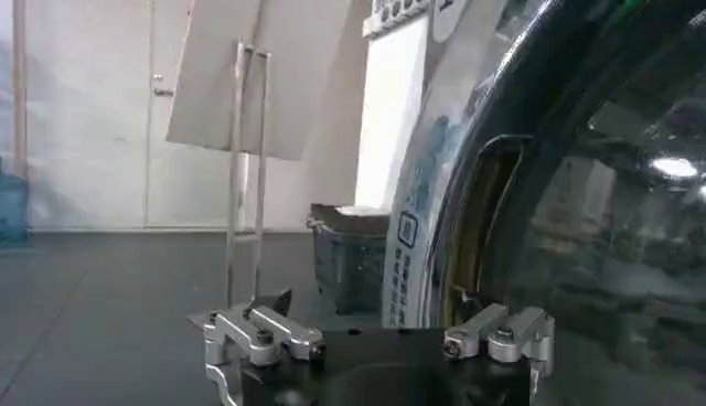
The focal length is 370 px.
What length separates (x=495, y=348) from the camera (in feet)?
0.439

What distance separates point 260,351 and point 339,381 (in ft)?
0.096

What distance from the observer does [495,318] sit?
0.494ft

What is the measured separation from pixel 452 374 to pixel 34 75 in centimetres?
355.0

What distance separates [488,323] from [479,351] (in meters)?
0.012

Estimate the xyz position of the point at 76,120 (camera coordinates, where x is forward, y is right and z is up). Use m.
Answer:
(2.732, -2.122, 0.676)

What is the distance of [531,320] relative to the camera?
0.497 feet

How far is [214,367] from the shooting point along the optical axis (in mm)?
152

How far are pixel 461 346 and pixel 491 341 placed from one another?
0.48 inches

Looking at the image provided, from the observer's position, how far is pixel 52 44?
261.6 centimetres

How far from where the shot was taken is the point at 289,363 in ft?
0.421

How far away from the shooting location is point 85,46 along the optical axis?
106.41 inches

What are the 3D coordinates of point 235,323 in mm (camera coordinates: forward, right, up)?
(144, -48, -45)

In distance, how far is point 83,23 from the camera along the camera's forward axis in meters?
2.682

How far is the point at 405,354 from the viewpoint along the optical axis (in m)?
0.137

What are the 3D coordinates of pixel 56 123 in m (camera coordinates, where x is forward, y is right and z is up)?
(2.675, -2.225, 0.646)

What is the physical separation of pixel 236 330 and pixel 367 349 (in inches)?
2.01
